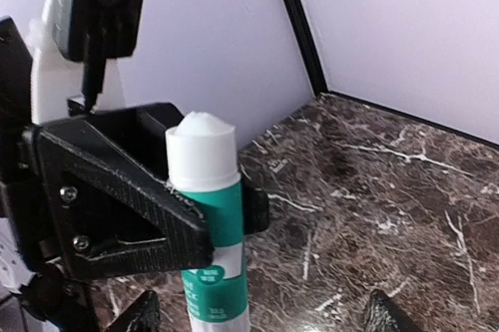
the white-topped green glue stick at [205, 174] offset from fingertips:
1.7 cm to the left, 3.4 cm up, 2.3 cm forward.
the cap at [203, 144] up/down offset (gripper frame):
4.3 cm up.
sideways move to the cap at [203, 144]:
1.7 cm to the left.
